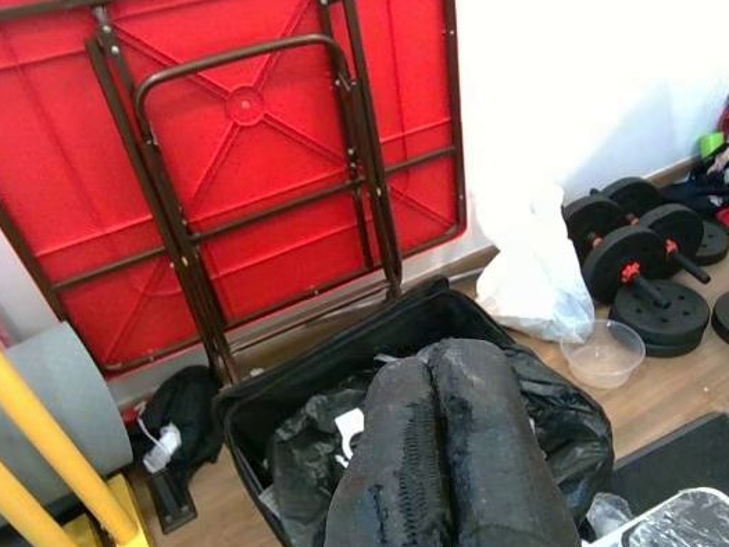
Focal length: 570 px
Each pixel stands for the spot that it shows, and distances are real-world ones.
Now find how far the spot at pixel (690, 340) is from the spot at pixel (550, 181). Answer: around 52.2 cm
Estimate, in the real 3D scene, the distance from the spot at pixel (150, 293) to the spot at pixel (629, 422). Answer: around 90.2 cm
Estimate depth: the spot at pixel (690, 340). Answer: around 109.9 cm
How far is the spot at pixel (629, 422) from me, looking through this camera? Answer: around 101.6 cm
